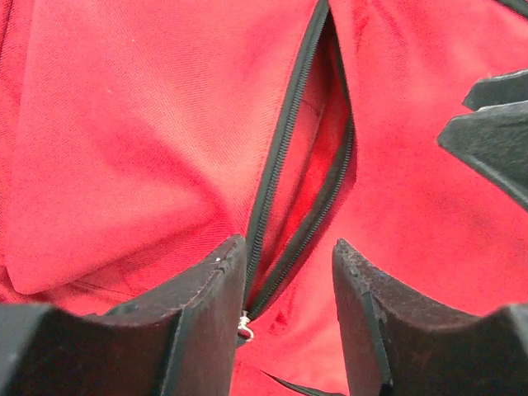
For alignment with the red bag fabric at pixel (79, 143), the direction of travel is left.
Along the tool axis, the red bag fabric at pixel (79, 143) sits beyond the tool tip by 7.6 centimeters.
